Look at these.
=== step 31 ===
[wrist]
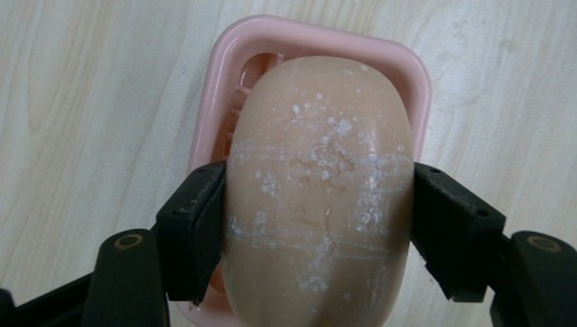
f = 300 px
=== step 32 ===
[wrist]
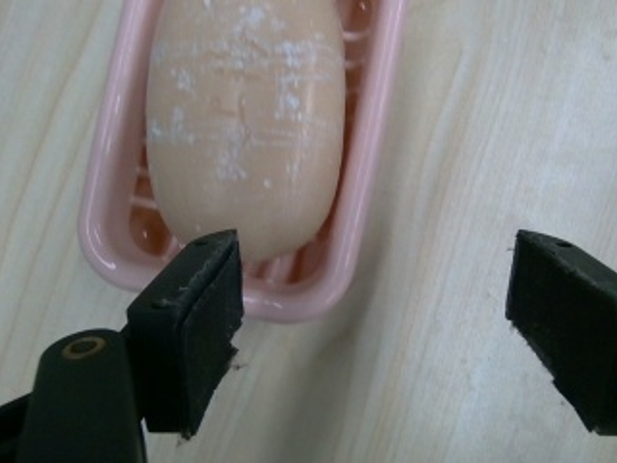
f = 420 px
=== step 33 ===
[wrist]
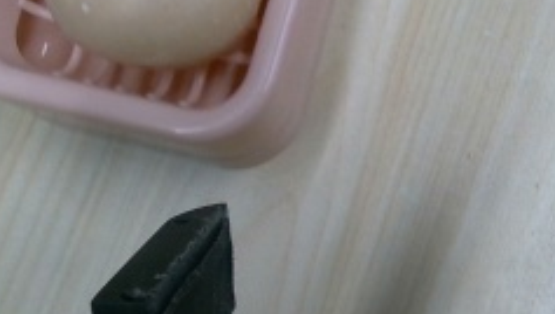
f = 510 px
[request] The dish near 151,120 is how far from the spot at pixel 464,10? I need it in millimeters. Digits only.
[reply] 94
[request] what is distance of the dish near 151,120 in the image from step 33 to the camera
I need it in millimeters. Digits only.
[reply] 125
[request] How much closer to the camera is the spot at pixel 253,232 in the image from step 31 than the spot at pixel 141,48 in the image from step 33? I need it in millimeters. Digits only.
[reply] 49
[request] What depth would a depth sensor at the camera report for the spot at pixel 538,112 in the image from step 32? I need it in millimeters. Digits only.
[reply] 147
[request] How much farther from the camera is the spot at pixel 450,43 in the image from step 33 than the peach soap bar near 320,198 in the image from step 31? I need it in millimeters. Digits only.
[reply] 73
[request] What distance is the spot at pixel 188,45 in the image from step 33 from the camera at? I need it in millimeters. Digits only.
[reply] 124
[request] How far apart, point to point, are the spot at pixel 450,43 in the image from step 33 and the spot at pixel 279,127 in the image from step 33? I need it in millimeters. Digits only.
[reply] 57
